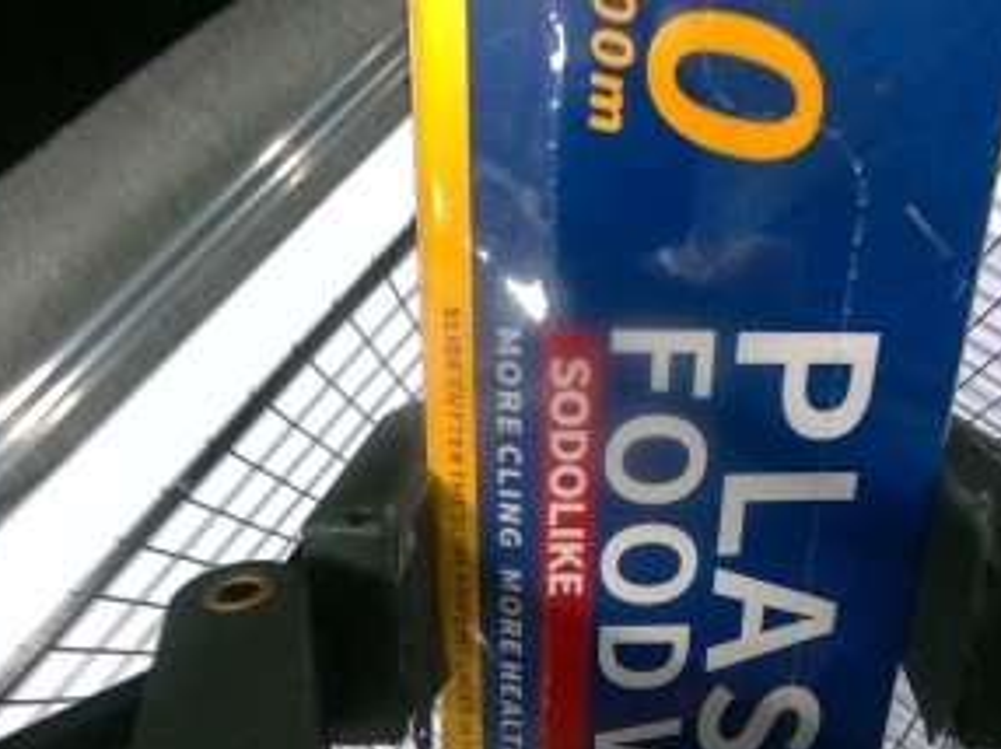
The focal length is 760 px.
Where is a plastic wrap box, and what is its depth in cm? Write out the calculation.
Pixel: (715, 404)
Opposite edges: (477, 420), (946, 420)
Span in the image = 946 - 477 = 469 px
True span ≈ 4.1 cm
Depth = focal length × true span / span in the image = 760 × 4.1 / 469 = 6.6 cm
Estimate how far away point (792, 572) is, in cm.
7.0
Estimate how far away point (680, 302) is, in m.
0.064
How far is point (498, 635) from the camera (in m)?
0.072
